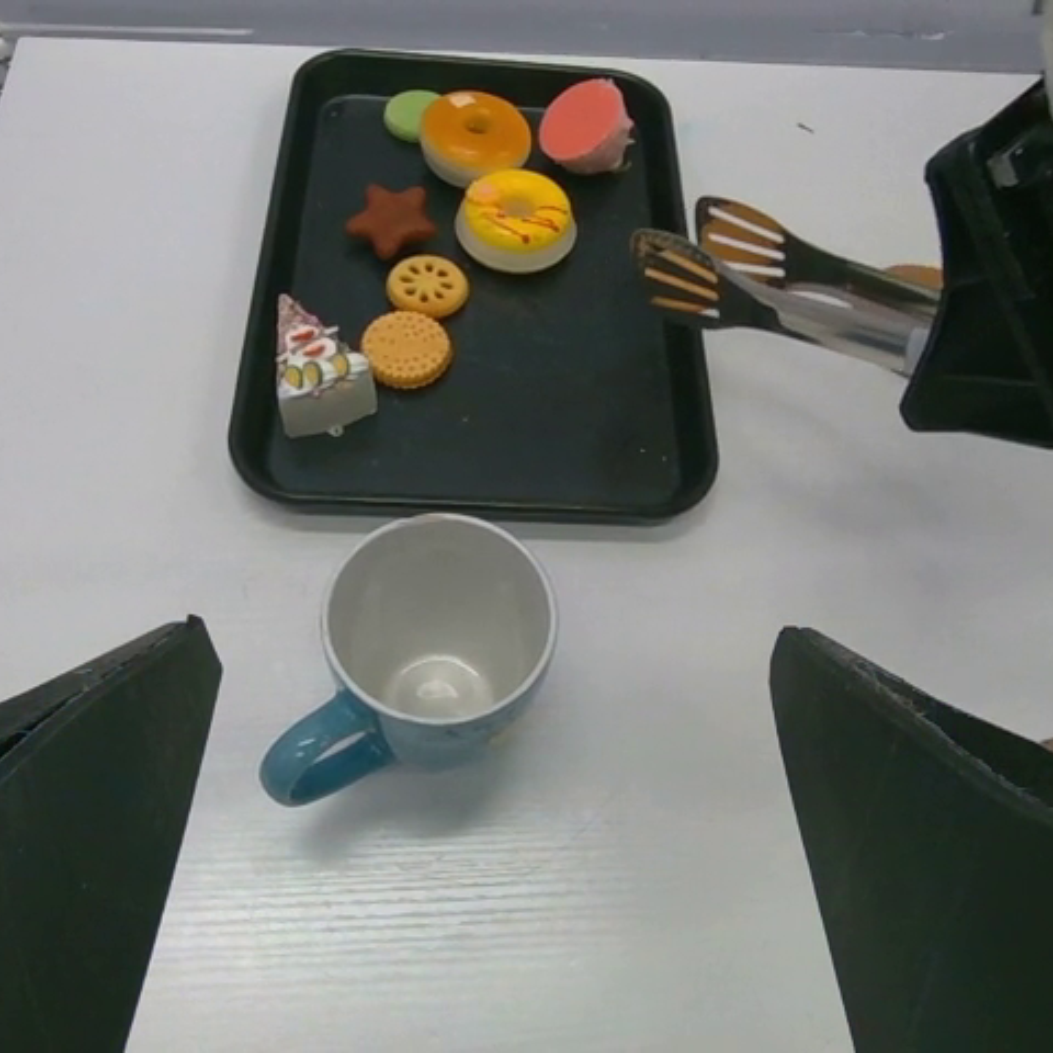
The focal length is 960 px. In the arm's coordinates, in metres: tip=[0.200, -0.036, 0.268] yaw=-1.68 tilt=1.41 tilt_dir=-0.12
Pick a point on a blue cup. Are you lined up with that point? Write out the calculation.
Blue cup: pixel (439, 615)
Where the gripper would land, going straight down: (460, 907)
Gap right in the picture ≈ -0.014 m
Gap up in the picture ≈ 0.108 m
Picture right, in the arm's axes = (cos(yaw), sin(yaw)) = (cos(-1.68), sin(-1.68)) = (-0.109, -0.994)
Picture up, in the arm's axes = (-sin(yaw), cos(yaw)) = (0.994, -0.109)
Move = gap right × picture right + gap up × picture up = -0.014 × (-0.109, -0.994) + 0.108 × (0.994, -0.109) = (0.109, 0.002) m
Target = tip + move = (0.200, -0.036) + (0.109, 0.002) = (0.309, -0.034) m
Distance to move = √(0.109² + 0.002²) = 0.109 m
Lined up (within 0.02 m)? 0.109 ≥ 0.02, so no
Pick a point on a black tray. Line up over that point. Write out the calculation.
Black tray: pixel (562, 426)
Where the gripper would land, going straight down: (460, 907)
Gap right in the picture ≈ 0.043 m
Gap up in the picture ≈ 0.239 m
Picture right, in the arm's axes = (cos(yaw), sin(yaw)) = (cos(-1.68), sin(-1.68)) = (-0.109, -0.994)
Picture up, in the arm's axes = (-sin(yaw), cos(yaw)) = (0.994, -0.109)
Move = gap right × picture right + gap up × picture up = 0.043 × (-0.109, -0.994) + 0.239 × (0.994, -0.109) = (0.233, -0.069) m
Target = tip + move = (0.200, -0.036) + (0.233, -0.069) = (0.433, -0.105) m
Distance to move = √(0.233² + (-0.069)²) = 0.243 m
Lined up before moving (within 0.02 m)? 0.243 ≥ 0.02, so no
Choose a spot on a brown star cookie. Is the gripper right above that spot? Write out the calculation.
Brown star cookie: pixel (393, 224)
Where the gripper would land, going straight down: (460, 907)
Gap right in the picture ≈ -0.054 m
Gap up in the picture ≈ 0.362 m
Picture right, in the arm's axes = (cos(yaw), sin(yaw)) = (cos(-1.68), sin(-1.68)) = (-0.109, -0.994)
Picture up, in the arm's axes = (-sin(yaw), cos(yaw)) = (0.994, -0.109)
Move = gap right × picture right + gap up × picture up = -0.054 × (-0.109, -0.994) + 0.362 × (0.994, -0.109) = (0.366, 0.014) m
Target = tip + move = (0.200, -0.036) + (0.366, 0.014) = (0.566, -0.022) m
Distance to move = √(0.366² + 0.014²) = 0.366 m
Lined up (within 0.02 m)? 0.366 ≥ 0.02, so no
